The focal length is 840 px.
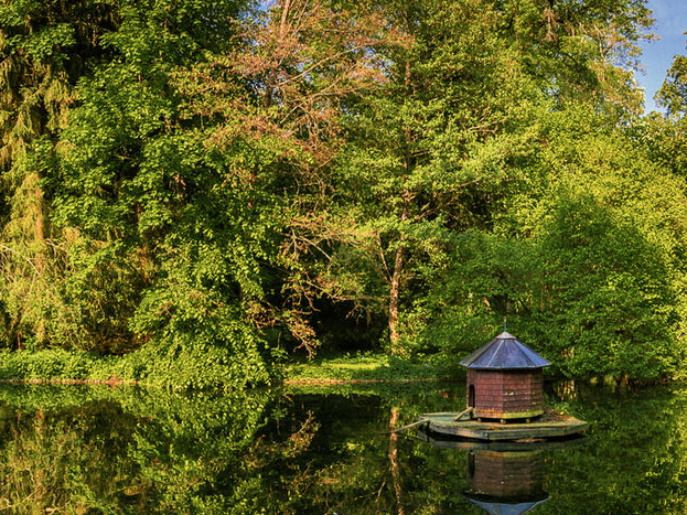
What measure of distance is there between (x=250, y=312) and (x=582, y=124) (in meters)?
11.8

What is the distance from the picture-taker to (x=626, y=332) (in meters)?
23.8

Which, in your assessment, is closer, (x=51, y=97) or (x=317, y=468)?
(x=317, y=468)

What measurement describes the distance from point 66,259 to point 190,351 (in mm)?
4486

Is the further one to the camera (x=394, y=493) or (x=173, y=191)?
(x=173, y=191)

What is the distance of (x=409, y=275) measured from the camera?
25.5 m

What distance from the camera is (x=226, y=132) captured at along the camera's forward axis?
66.7 feet

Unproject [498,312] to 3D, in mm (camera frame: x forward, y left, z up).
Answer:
(24017, -4252, -1449)

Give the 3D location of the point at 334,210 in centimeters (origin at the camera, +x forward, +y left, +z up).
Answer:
(2302, 28, 134)

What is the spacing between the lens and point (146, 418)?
17948 millimetres

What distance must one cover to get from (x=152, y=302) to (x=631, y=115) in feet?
56.3

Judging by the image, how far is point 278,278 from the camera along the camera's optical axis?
2764cm

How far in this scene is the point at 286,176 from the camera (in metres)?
25.0

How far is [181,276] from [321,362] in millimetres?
7283

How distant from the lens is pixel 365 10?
77.8 feet

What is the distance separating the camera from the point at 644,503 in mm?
11313

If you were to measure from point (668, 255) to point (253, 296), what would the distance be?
11.4 metres

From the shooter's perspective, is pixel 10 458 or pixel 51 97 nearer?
pixel 10 458

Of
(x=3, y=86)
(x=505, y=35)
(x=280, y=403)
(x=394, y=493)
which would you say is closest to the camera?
(x=394, y=493)

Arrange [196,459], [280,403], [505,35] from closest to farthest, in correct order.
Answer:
[196,459] → [280,403] → [505,35]

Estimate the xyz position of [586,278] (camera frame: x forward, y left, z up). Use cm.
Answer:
(2265, -626, -47)

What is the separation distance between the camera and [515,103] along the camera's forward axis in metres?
24.8

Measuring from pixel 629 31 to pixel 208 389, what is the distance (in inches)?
783
